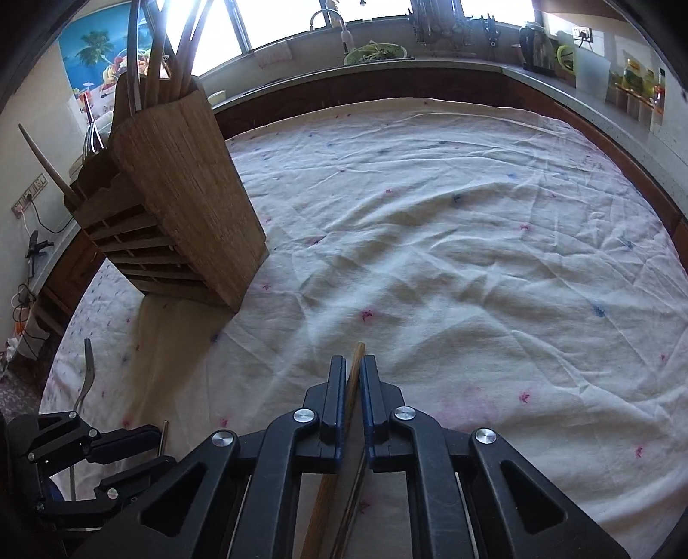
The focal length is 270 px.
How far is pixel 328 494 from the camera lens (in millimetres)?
91

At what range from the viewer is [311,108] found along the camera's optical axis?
3.054 feet

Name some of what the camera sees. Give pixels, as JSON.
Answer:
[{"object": "wooden chopstick", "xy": [355, 379]}]

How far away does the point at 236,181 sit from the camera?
0.487 ft

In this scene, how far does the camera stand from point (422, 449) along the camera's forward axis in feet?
0.207

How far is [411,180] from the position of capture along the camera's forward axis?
21.6 centimetres

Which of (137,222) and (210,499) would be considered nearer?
(210,499)

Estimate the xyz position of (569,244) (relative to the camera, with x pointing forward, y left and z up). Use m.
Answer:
(0.141, -0.160, 0.037)

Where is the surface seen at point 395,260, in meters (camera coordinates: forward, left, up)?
(0.164, -0.029, 0.022)

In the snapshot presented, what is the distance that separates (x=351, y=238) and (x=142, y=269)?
16.5 cm

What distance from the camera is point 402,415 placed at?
78mm

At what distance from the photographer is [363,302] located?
15.1 centimetres

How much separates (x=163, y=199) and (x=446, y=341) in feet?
0.522

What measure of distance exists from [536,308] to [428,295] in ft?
0.214

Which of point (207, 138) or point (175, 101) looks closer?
point (175, 101)

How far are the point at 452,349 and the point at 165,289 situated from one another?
0.682ft

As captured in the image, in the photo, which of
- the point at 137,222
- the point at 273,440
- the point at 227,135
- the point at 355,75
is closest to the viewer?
the point at 273,440

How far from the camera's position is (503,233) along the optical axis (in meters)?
0.159
